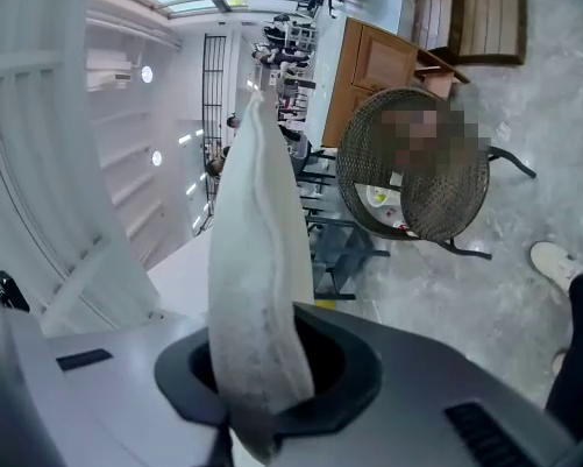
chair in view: yes
